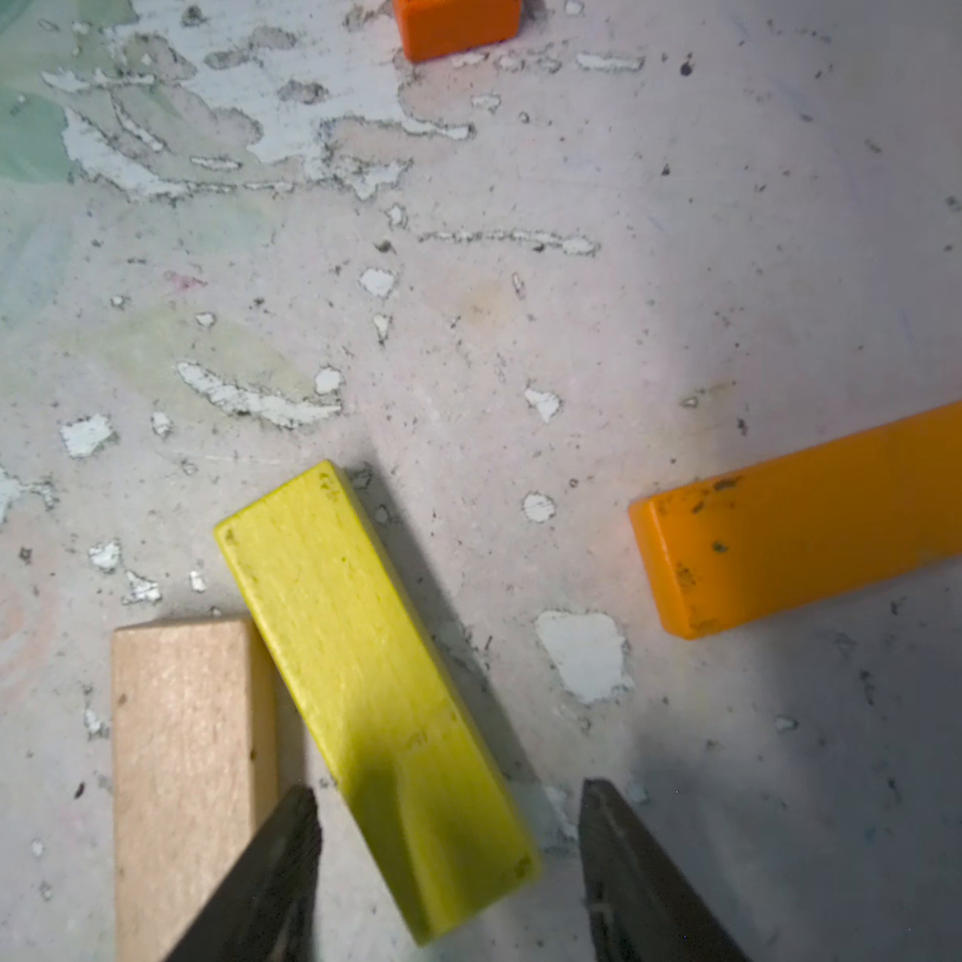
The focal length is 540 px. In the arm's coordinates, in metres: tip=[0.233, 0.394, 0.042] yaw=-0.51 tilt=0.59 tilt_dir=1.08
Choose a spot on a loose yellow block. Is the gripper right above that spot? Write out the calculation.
Loose yellow block: pixel (375, 693)
Where the gripper would land: (439, 781)
Error right in the picture: about -0.013 m
Error up in the picture: about 0.015 m
Picture right, in the arm's axes = (cos(yaw), sin(yaw)) = (cos(-0.51), sin(-0.51)) = (0.873, -0.488)
Picture up, in the arm's axes = (-sin(yaw), cos(yaw)) = (0.488, 0.873)
Move = error right * picture right + error up * picture up = -0.013 * (0.873, -0.488) + 0.015 * (0.488, 0.873) = (-0.004, 0.019) m
Target = tip + move = (0.233, 0.394) + (-0.004, 0.019) = (0.229, 0.413) m
Distance to move = sqrt((-0.004)^2 + 0.019^2) = 0.019 m
Lined up (within 0.02 m)? 0.019 < 0.02, so yes
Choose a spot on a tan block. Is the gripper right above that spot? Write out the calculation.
Tan block: pixel (182, 767)
Where the gripper would land: (439, 781)
Error right in the picture: about -0.053 m
Error up in the picture: about 0.000 m
Picture right, in the arm's axes = (cos(yaw), sin(yaw)) = (cos(-0.51), sin(-0.51)) = (0.873, -0.488)
Picture up, in the arm's axes = (-sin(yaw), cos(yaw)) = (0.488, 0.873)
Move = error right * picture right + error up * picture up = -0.053 * (0.873, -0.488) + 0.000 * (0.488, 0.873) = (-0.046, 0.026) m
Target = tip + move = (0.233, 0.394) + (-0.046, 0.026) = (0.187, 0.420) m
Distance to move = sqrt((-0.046)^2 + 0.026^2) = 0.053 m
Lined up (within 0.02 m)? 0.053 >= 0.02, so no
